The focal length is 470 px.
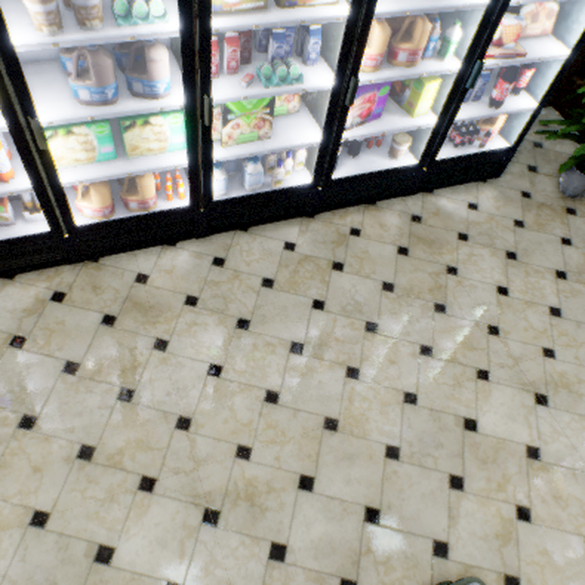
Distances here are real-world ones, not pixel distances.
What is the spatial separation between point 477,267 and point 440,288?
1.48 ft

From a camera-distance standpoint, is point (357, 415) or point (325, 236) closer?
point (357, 415)

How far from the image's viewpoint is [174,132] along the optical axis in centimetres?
335

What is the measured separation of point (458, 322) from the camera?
384 cm

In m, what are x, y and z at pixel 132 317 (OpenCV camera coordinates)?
(-1.19, 0.20, 3.45)

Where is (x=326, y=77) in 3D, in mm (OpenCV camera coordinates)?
(221, -1452, 3439)

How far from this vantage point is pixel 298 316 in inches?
144

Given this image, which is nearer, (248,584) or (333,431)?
(248,584)

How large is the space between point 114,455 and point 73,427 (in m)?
0.34

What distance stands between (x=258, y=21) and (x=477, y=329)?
2.66 metres

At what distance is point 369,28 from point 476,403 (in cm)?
258

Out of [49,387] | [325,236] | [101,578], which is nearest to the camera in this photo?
[101,578]

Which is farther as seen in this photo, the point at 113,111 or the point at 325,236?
the point at 325,236

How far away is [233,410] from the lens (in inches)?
123

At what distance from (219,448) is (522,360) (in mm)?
2390

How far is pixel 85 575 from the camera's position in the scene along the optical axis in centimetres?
242

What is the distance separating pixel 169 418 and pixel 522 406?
2.50 metres

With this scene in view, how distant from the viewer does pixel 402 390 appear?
3403 millimetres

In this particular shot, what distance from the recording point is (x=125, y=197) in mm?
3566

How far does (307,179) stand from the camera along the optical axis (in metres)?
4.15

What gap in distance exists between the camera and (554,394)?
3.56 m

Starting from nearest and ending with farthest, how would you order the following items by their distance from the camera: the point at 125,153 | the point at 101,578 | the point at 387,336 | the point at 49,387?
the point at 101,578, the point at 49,387, the point at 125,153, the point at 387,336

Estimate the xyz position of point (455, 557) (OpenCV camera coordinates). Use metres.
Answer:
(0.98, 1.60, 2.77)
